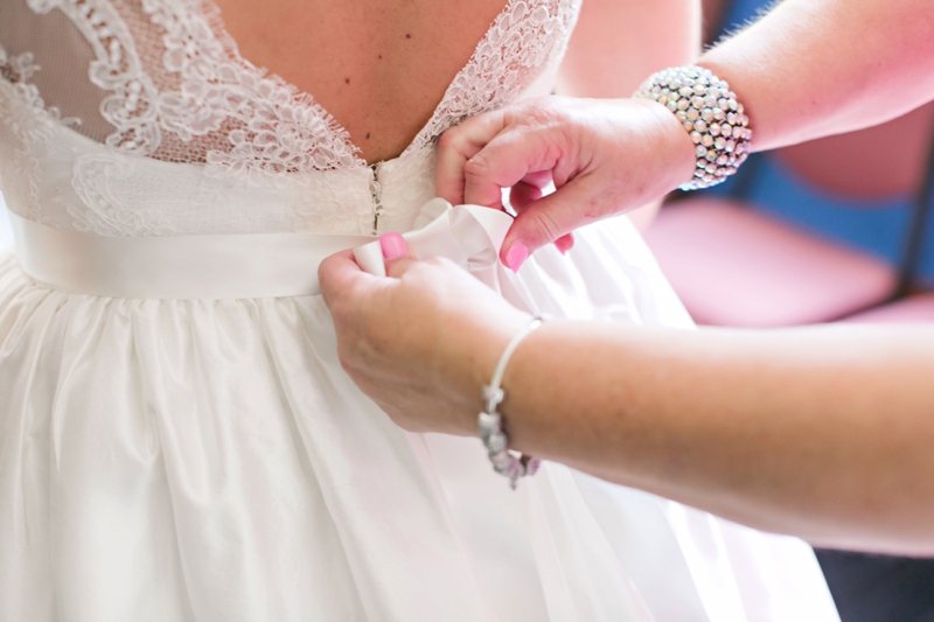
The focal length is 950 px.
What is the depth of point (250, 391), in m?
0.459
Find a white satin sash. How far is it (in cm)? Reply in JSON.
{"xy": [249, 258], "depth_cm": 46.2}
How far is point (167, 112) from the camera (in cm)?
41.4
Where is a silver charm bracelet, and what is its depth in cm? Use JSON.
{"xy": [496, 419], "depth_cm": 38.3}
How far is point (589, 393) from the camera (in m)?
0.371
